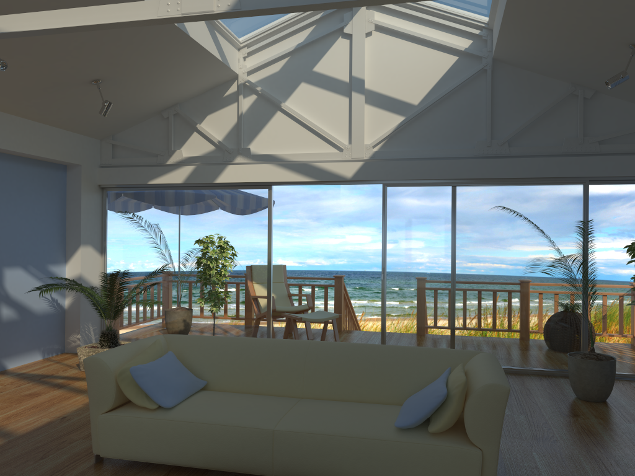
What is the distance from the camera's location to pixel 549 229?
5.58 meters

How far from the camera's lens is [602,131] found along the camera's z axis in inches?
217

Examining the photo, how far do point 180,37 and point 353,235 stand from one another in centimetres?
804

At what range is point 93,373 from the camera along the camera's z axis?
10.7 ft

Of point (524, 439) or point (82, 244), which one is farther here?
point (82, 244)

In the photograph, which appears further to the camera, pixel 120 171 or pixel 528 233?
pixel 120 171

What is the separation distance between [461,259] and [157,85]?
373 cm

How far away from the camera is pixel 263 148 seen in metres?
6.32

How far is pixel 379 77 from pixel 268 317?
2.96 metres

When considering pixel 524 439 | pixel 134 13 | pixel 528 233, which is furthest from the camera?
pixel 528 233

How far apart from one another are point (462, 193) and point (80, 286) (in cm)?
413

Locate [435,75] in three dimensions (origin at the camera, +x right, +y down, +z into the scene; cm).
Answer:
(126, -174, 588)

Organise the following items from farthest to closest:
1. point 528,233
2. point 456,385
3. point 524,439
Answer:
point 528,233
point 524,439
point 456,385

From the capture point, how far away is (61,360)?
6.04 meters

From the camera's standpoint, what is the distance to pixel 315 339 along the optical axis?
24.4 feet

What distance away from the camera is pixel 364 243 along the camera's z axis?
41.4 feet

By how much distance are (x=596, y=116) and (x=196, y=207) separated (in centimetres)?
445

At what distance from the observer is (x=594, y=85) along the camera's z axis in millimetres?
5375

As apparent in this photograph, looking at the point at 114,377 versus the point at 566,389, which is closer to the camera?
the point at 114,377

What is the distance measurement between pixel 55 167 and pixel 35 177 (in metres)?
0.34

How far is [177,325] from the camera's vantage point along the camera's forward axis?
659cm

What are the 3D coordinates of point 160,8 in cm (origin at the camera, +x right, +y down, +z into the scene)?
(-63, -92, 221)

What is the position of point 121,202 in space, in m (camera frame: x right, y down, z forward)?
(-2.41, -0.44, 6.77)
